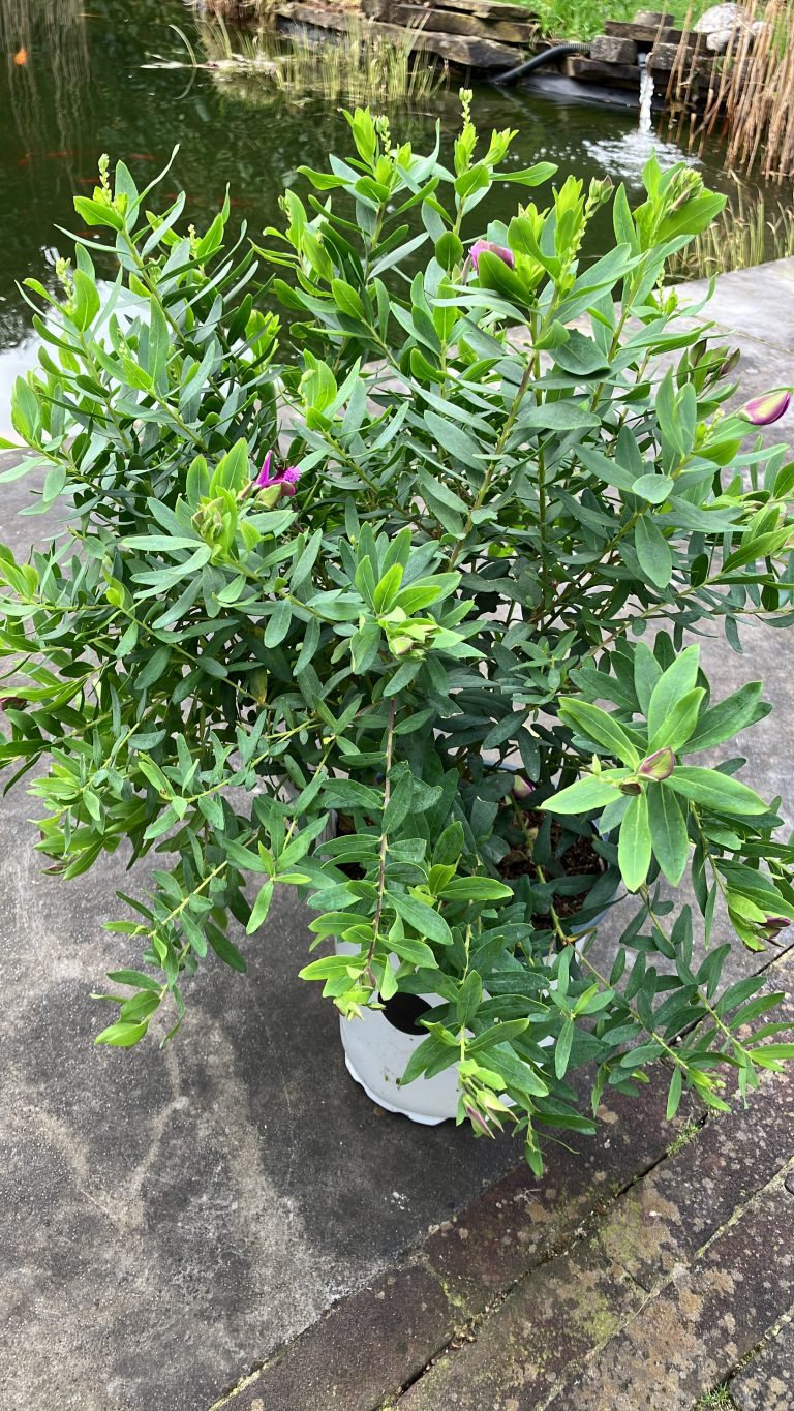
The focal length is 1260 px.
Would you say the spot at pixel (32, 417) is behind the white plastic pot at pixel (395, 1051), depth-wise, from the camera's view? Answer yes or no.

No

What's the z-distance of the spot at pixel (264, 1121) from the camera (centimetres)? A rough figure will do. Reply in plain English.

The camera's distance to the spot at pixel (264, 1121) comes out to 119 cm.

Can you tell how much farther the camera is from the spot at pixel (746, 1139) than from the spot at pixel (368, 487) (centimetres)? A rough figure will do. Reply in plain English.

With the spot at pixel (368, 487) set to zero depth, the spot at pixel (746, 1139) sits at 26 cm.

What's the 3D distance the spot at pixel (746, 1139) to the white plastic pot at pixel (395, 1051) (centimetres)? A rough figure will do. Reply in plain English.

The Euclidean distance from the spot at pixel (746, 1139) to the white plastic pot at pixel (395, 1051) measures 35 cm.

